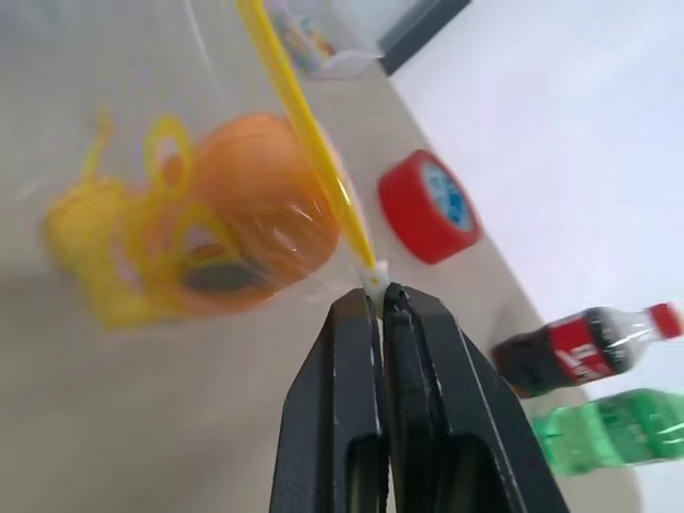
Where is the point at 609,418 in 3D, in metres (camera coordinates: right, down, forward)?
(0.229, 0.136, 0.349)

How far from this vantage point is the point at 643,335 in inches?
13.17

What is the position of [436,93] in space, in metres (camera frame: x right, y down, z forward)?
(0.183, -0.302, 0.774)

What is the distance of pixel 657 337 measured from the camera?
0.332m

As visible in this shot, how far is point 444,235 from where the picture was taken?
38.7 centimetres

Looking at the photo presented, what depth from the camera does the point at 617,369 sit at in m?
0.342

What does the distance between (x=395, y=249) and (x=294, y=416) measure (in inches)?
13.12

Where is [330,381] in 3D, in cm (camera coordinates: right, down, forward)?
(-0.1, 1.9, 6.5)

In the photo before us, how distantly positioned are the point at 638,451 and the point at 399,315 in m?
0.370

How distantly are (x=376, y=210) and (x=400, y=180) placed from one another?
0.037m

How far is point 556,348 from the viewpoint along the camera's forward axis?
362mm

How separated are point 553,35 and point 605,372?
0.561 meters

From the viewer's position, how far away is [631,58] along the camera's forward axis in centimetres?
61.3

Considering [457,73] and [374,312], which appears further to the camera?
[457,73]

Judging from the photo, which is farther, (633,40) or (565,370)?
(633,40)

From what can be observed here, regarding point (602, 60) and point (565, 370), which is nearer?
point (565, 370)

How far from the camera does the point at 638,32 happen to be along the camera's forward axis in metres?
0.602

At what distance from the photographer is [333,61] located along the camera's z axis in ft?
1.336

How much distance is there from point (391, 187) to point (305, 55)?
0.518 feet

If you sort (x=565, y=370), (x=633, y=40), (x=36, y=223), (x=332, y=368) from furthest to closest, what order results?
(x=633, y=40), (x=565, y=370), (x=36, y=223), (x=332, y=368)

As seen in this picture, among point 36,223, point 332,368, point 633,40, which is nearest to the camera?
point 332,368

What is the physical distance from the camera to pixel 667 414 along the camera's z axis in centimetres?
32.5

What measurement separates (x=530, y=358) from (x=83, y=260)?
0.357m
